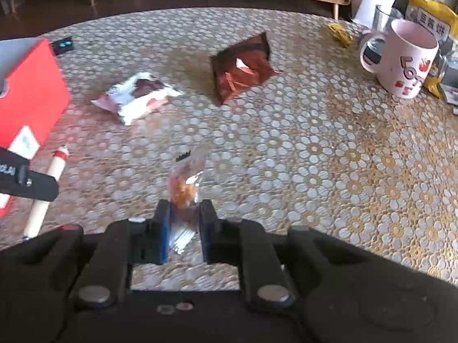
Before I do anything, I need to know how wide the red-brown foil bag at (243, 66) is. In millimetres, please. Around 80 mm, I'd say.
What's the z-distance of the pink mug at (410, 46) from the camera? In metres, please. 0.308 m from the camera.
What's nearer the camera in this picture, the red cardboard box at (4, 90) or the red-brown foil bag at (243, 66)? The red cardboard box is in front.
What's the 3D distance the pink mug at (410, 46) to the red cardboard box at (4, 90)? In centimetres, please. I get 50.2 cm.
